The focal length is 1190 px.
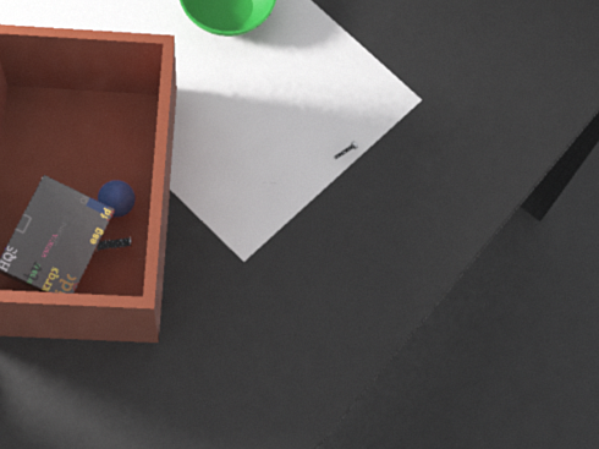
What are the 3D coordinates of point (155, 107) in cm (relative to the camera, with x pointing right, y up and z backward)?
(-16.2, 13.3, -134.9)

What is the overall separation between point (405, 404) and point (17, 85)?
36.21 inches

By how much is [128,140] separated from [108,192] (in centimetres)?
9.0

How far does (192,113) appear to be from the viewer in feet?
4.438

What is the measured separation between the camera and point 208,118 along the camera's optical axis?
4.436ft

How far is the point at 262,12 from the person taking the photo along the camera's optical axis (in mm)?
1391

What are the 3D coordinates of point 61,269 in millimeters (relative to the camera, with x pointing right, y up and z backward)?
(-241, -46, -1212)

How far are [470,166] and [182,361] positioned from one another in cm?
39.3

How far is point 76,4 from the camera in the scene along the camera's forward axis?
4.568 feet

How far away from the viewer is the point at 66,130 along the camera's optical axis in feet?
4.364

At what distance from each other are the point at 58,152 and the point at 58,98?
0.218 ft

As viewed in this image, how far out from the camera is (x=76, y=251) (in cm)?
121.9

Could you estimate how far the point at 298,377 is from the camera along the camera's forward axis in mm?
1251

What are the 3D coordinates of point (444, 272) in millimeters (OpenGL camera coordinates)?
(159, -52, -1306)

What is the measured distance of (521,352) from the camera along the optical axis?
2020 mm

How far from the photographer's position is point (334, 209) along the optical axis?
1323 mm
